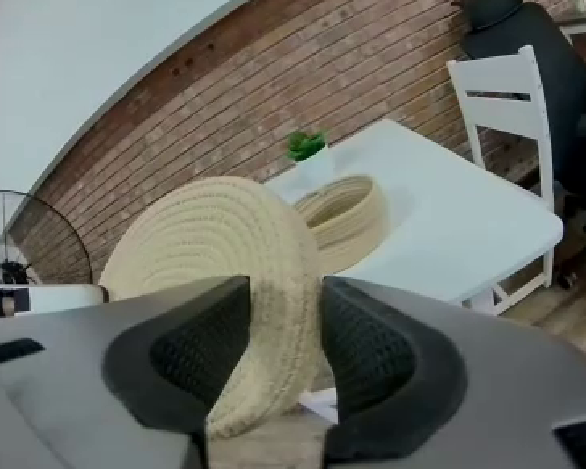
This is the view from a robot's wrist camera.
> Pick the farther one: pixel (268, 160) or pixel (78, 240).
Pixel (78, 240).
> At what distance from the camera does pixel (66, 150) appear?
96.0 cm.
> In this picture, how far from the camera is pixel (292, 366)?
12.0 cm.
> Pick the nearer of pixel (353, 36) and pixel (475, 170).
Pixel (475, 170).
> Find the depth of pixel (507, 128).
55.3 cm.
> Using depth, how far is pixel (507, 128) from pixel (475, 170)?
42.2 cm.
